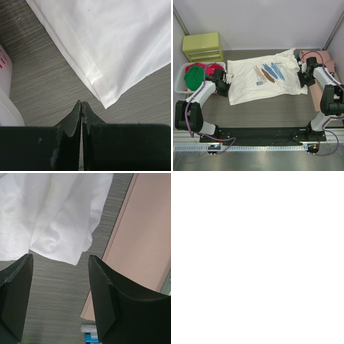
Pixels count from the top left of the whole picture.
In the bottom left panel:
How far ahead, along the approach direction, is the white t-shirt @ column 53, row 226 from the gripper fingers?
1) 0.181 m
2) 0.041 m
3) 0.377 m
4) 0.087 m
2

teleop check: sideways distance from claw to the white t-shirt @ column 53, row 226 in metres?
Left 0.007 m

